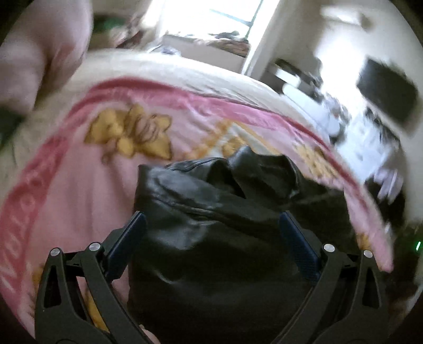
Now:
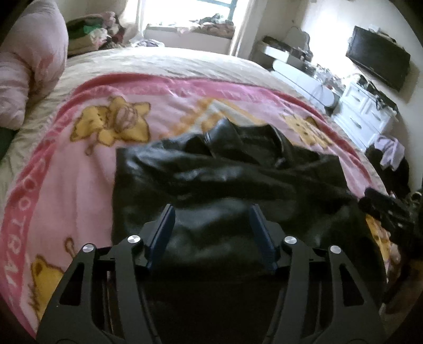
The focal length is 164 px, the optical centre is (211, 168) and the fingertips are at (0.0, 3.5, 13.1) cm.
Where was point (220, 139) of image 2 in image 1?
[242, 166]
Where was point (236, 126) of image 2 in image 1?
[254, 153]
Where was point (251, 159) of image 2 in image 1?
[269, 188]
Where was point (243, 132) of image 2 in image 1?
[260, 160]
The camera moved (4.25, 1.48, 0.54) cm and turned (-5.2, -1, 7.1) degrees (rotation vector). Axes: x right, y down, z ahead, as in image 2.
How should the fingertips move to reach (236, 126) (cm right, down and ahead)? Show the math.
In image 1: (254, 153)
Lens distortion: small
Without the rotation = (254, 153) rotated by (5.2, 1, -7.1) degrees = (255, 132)
Shift in x = 255 − 236 = 19 px
Pixels from centre = 255 − 211 = 44 px
Depth = (focal length × move right − pixels from centre × move ahead) / shift = (164 × 4.25 − 44 × 0.54) / 19 = (697 − 23.76) / 19 = 673.24 / 19 = 35.4 cm
Right of the camera ≈ 5.6 cm
Down from the camera ≈ -9.4 cm
Offset = (right, down, depth) − fingertips = (5.6, -9.4, 35.4) − (0.0, 3.5, 13.1) = (5.6, -12.9, 22.3) cm
Is that point where the fingertips would close? no
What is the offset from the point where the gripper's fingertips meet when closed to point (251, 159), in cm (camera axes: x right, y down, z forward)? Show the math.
In image 1: (269, 188)
Lens distortion: too large to triangulate
Estimated depth ≈ 26.0 cm
Right of the camera ≈ 6.5 cm
Down from the camera ≈ -1.5 cm
Offset = (right, down, depth) − fingertips = (6.5, -1.5, 26.0) − (0.0, 3.5, 13.1) = (6.5, -5.0, 12.9) cm
Is that point where the fingertips would close? no
